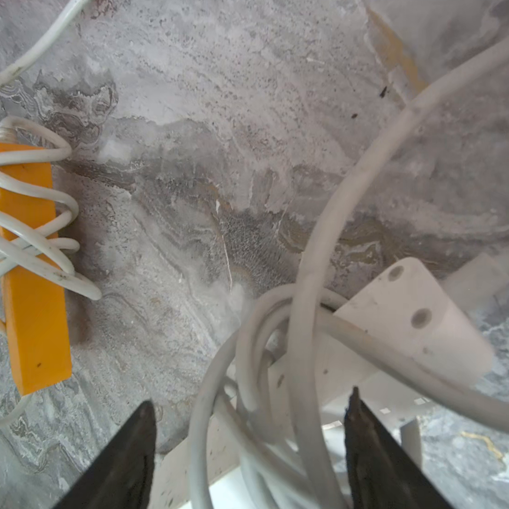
If the camera panned left, would the power strip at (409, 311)'s distance from the centre of the view grow? yes
Which direction of camera yaw, left or right, would bring the power strip closer to the middle of the image? right
